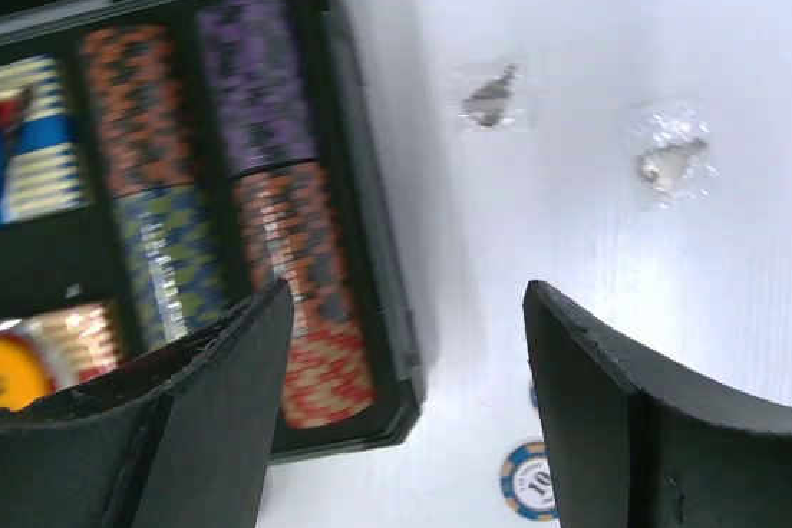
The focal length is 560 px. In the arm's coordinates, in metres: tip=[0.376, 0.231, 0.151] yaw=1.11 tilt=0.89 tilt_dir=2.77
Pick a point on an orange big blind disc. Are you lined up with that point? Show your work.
Orange big blind disc: pixel (3, 376)
Where the gripper would land if it went straight down: (439, 261)
Error right in the picture ≈ -0.172 m
Error up in the picture ≈ -0.045 m
Picture right, in the arm's axes = (cos(yaw), sin(yaw)) = (cos(1.11), sin(1.11)) = (0.445, 0.896)
Picture up, in the arm's axes = (-sin(yaw), cos(yaw)) = (-0.896, 0.445)
Move = error right × picture right + error up × picture up = -0.172 × (0.445, 0.896) + (-0.045) × (-0.896, 0.445) = (-0.036, -0.174) m
New position = tip + move = (0.376, 0.231) + (-0.036, -0.174) = (0.340, 0.057) m
Length of the move = √((-0.036)² + (-0.174)²) = 0.178 m
Lined up (within 0.02 m)? 0.178 ≥ 0.02, so no
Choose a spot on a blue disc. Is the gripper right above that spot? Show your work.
Blue disc: pixel (527, 488)
Where the gripper would land if it went straight down: (439, 261)
Error right in the picture ≈ 0.045 m
Error up in the picture ≈ -0.115 m
Picture right, in the arm's axes = (cos(yaw), sin(yaw)) = (cos(1.11), sin(1.11)) = (0.445, 0.896)
Picture up, in the arm's axes = (-sin(yaw), cos(yaw)) = (-0.896, 0.445)
Move = error right × picture right + error up × picture up = 0.045 × (0.445, 0.896) + (-0.115) × (-0.896, 0.445) = (0.123, -0.011) m
New position = tip + move = (0.376, 0.231) + (0.123, -0.011) = (0.499, 0.220) m
Length of the move = √(0.123² + (-0.011)²) = 0.123 m
Lined up (within 0.02 m)? 0.123 ≥ 0.02, so no
